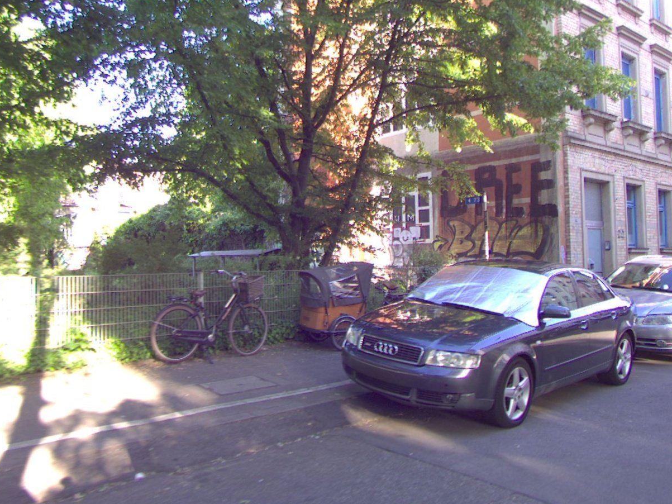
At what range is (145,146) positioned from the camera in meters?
11.4

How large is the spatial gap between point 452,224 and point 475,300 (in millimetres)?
10977

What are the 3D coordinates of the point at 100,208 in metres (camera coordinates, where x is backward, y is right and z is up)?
(-49.25, -21.99, 3.92)

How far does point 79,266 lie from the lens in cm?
796

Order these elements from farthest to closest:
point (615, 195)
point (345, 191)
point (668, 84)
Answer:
point (668, 84) > point (615, 195) > point (345, 191)

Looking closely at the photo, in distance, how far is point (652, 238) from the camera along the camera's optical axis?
17873mm

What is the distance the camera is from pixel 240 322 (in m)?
8.14

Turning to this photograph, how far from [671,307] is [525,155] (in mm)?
7364

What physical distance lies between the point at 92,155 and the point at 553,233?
1106 centimetres

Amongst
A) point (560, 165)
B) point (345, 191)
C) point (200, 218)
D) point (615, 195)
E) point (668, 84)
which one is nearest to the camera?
point (345, 191)

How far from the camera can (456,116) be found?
1208cm

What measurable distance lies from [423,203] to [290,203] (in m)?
7.09

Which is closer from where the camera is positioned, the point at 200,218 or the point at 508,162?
the point at 508,162

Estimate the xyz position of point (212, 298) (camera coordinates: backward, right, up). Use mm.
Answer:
(-7792, -1773, -645)

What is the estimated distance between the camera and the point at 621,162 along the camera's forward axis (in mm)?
16607

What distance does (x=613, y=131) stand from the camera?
53.3ft

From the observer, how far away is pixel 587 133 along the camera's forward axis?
15286mm

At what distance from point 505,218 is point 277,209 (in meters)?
7.08

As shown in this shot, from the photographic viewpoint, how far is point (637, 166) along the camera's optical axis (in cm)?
1732

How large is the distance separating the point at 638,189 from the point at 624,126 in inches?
85.7

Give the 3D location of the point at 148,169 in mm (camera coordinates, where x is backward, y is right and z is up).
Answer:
(-11543, -4067, 1717)

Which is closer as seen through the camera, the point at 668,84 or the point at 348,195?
the point at 348,195

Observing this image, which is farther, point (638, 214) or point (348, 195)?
point (638, 214)
